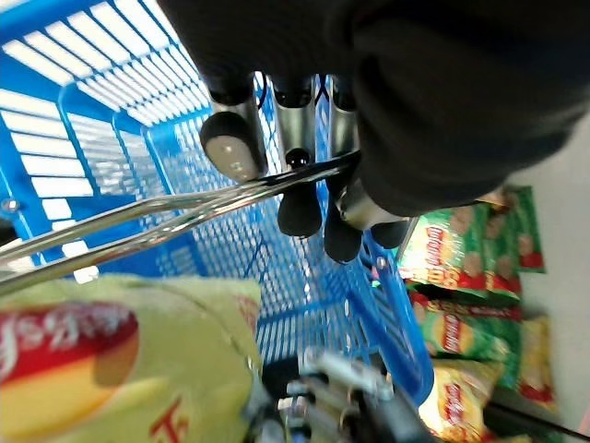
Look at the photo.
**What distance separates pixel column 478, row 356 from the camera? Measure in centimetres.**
roughly 58 centimetres

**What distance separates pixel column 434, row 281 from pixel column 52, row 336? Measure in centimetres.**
roughly 55 centimetres

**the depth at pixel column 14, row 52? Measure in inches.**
roughly 8 inches

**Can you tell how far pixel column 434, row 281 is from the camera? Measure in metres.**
roughly 0.54 metres

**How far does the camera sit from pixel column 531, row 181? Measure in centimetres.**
roughly 59 centimetres

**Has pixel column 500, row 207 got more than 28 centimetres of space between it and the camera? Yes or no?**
yes

